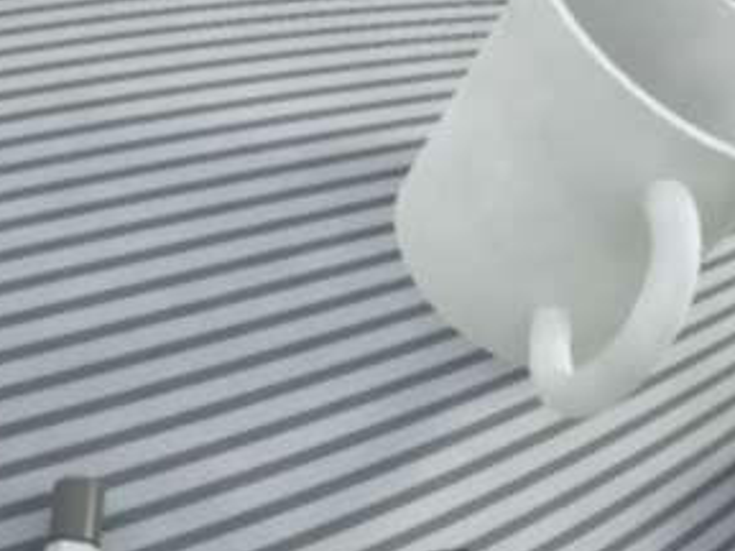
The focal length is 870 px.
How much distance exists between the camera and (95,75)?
0.234 meters

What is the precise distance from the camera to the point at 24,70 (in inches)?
8.90

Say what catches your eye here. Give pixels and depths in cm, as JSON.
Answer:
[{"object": "mug", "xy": [595, 161], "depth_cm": 17.8}]

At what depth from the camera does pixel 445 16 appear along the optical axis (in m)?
0.313

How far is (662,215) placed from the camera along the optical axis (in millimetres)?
168
